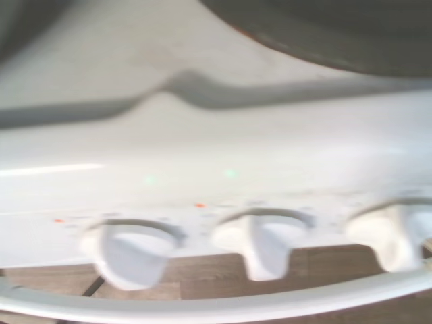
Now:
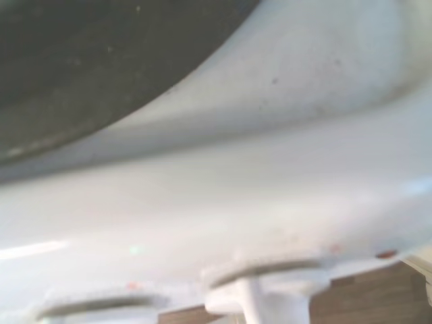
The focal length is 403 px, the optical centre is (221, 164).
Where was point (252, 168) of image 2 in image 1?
out of view
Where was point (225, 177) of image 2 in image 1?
out of view
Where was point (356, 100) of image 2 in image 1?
out of view
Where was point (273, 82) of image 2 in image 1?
out of view
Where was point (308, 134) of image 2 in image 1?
out of view
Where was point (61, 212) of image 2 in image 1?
out of view
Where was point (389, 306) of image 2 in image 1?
out of view
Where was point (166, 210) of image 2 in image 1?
out of view
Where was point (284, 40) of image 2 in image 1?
out of view
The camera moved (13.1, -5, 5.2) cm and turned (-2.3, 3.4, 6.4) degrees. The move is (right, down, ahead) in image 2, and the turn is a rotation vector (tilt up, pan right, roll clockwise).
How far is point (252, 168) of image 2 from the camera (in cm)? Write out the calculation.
In image 1: out of view, so can't triangulate
Estimated depth ≈ 10.5 cm
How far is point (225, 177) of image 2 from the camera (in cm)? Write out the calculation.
In image 1: out of view, so can't triangulate
Estimated depth ≈ 10.4 cm
